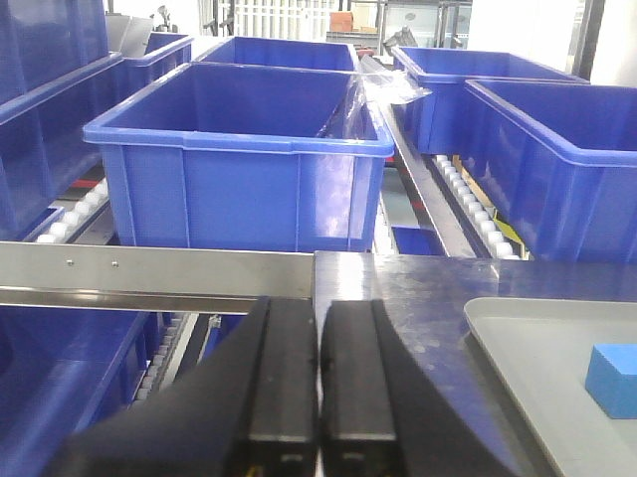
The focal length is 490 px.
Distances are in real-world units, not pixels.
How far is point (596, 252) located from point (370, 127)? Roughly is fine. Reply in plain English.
The real-world distance between point (596, 252) and point (370, 127) is approximately 32 centimetres.
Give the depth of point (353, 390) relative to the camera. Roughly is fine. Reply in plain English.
Along the camera's viewing axis, point (353, 390) is 8 centimetres out.
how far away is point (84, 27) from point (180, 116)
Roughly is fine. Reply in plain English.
Point (180, 116) and point (84, 27) sit about 21 centimetres from each other.
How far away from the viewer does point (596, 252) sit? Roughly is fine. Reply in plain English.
The range from the camera to point (596, 252) is 61 centimetres.
